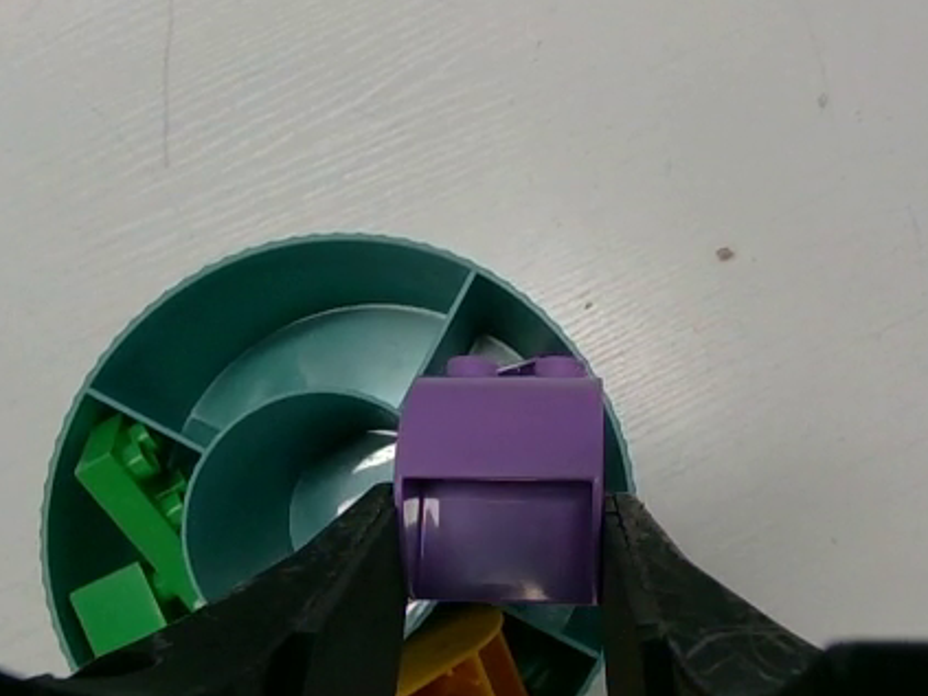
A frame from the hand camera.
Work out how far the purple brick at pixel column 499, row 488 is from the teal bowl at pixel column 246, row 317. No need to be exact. 14 cm
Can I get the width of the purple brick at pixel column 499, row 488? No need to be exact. 3 cm
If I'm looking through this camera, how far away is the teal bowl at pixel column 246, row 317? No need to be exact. 26 cm
